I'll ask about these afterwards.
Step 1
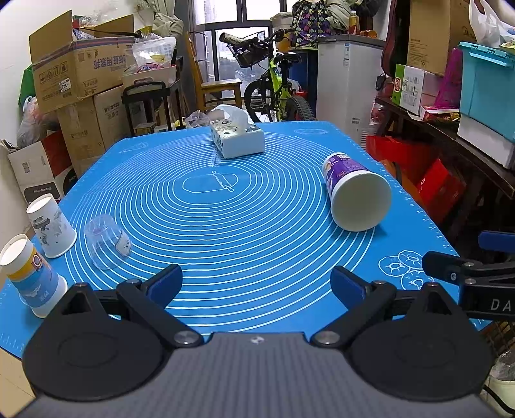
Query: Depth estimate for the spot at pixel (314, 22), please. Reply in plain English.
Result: The camera is 1508 millimeters from the spot at pixel (314, 22).
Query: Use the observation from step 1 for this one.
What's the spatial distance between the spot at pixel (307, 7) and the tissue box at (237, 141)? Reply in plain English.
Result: Just about 1910 millimeters.
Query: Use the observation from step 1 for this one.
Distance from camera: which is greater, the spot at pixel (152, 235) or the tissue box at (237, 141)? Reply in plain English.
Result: I think the tissue box at (237, 141).
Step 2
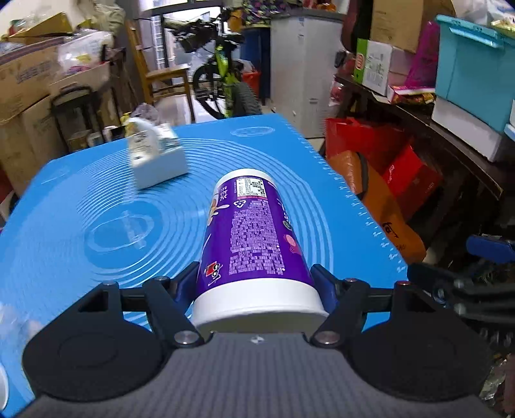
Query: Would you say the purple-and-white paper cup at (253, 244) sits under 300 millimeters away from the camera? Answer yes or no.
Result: Yes
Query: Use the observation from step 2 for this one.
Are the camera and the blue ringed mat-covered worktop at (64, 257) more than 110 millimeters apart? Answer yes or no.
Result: Yes
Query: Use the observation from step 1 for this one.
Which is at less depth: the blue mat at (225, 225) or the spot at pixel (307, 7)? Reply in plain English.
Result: The blue mat at (225, 225) is closer to the camera.
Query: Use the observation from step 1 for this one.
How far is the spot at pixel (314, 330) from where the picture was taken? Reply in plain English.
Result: I'd estimate 192 millimeters.
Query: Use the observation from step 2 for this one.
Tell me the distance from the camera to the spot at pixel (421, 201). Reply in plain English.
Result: The spot at pixel (421, 201) sits about 695 millimeters away.
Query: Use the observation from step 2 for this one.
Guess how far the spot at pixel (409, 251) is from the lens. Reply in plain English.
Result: Its depth is about 564 millimeters.
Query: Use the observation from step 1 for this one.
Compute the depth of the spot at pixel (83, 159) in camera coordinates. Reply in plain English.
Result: Close to 811 millimeters.
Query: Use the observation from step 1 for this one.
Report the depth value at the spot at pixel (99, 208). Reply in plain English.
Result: Somewhere near 358 millimeters.
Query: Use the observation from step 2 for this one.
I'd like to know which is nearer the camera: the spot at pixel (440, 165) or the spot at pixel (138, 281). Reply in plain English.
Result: the spot at pixel (138, 281)
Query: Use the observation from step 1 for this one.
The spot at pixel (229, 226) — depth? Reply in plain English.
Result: It's roughly 311 millimeters from the lens.
